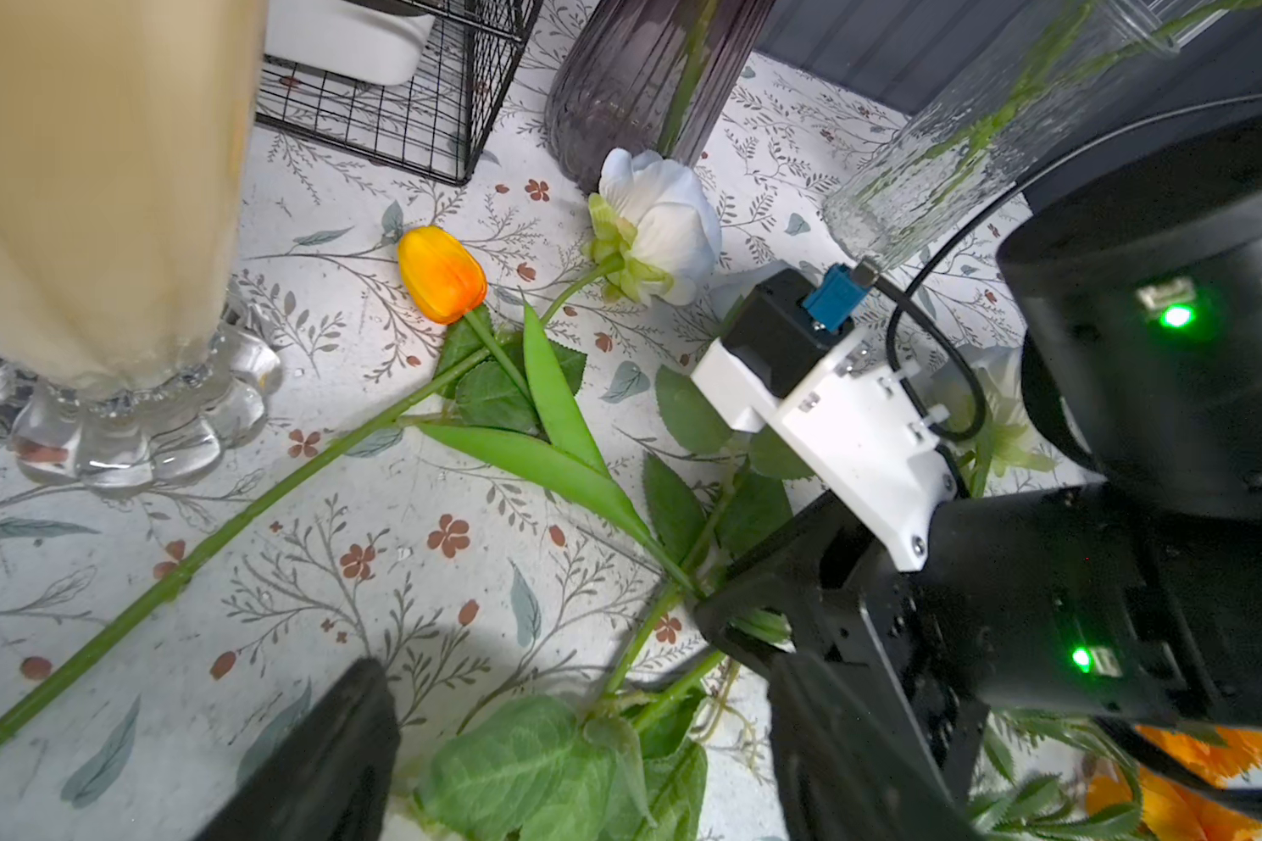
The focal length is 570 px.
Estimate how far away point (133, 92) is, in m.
0.08
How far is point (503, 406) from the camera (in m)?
0.26
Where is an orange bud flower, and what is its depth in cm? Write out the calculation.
Location: (444, 278)
Edges: (409, 232), (467, 312)
Size in the image = sqrt((467 - 409)^2 + (312 - 232)^2) = 99 px
Physical size ≈ 4.2 cm
Distance = focal length * physical size / size in the image = 570 * 4.2 / 99 = 24.2 cm
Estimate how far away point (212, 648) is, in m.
0.19
